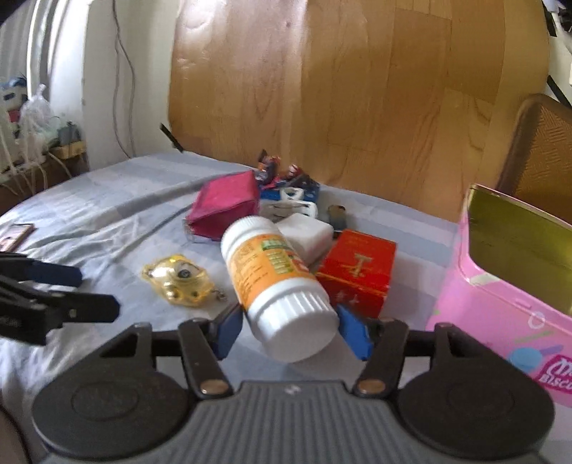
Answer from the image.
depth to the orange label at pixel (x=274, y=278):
13.2cm
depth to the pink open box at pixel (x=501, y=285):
11.9cm
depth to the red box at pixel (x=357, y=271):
20.0cm
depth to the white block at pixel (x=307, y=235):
23.6cm
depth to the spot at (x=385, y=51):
30.6cm
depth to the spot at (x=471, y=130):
32.0cm
